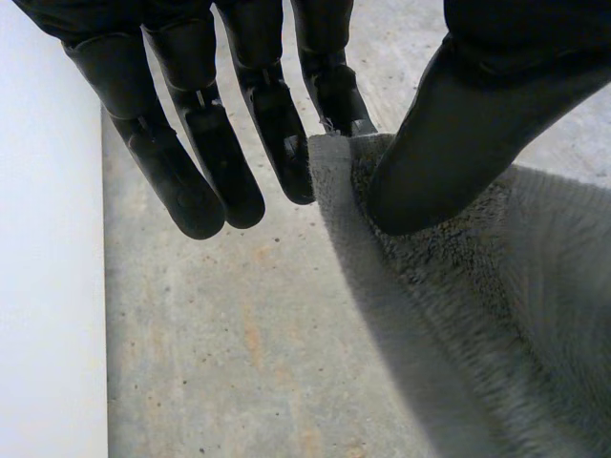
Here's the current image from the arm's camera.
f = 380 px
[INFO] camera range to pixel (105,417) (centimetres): 52.8
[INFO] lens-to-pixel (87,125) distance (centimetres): 73.3
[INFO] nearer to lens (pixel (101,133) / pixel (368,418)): pixel (368,418)
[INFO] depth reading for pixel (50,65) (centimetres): 65.8
